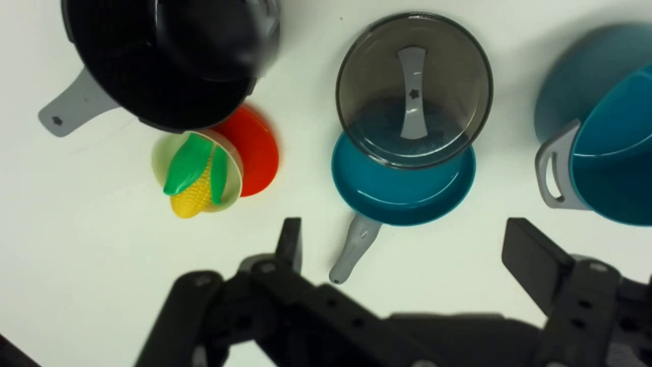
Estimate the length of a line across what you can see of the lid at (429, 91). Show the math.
Actual span ≈ 11.4 cm
Edges: (336, 91), (492, 91)
Span in pixels = 492 - 336 = 156 px
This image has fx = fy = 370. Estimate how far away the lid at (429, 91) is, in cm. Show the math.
Distance from the camera = focal length · actual span / span in pixels = 370 · 11.4 / 156 = 27.0 cm
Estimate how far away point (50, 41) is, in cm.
31.7
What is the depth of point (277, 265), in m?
0.118
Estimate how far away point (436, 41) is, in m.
0.267
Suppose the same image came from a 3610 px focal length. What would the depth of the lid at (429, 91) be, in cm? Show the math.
Distance from the camera = focal length · actual span / span in pixels = 3610 · 11.4 / 156 = 263.8 cm
